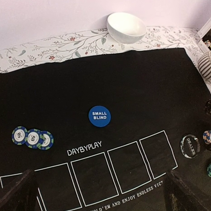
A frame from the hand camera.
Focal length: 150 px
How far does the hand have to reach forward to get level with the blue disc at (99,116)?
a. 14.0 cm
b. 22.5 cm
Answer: b.
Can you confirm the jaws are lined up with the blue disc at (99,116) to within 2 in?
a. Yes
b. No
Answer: b.
